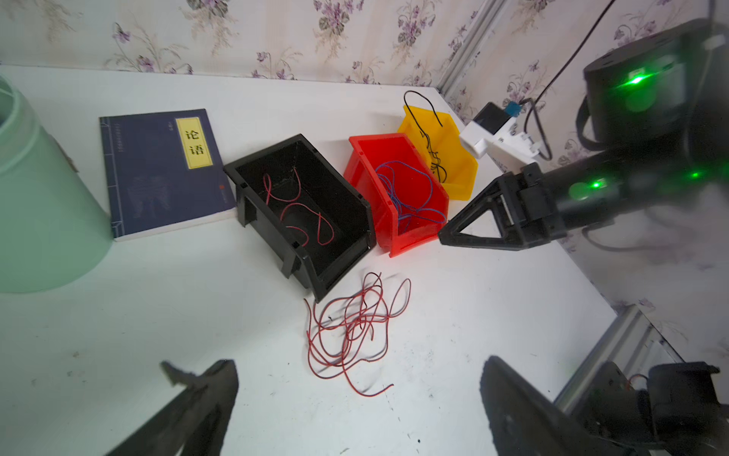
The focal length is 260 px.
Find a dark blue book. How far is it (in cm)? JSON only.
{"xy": [168, 184], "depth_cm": 33.1}
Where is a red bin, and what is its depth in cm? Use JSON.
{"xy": [396, 228], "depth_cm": 36.1}
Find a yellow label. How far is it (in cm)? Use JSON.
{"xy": [198, 157], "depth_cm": 36.4}
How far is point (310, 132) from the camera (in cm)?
49.0
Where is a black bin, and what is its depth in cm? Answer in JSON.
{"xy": [355, 233], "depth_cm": 37.9}
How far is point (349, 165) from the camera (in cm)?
42.8
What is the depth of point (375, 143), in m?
0.429
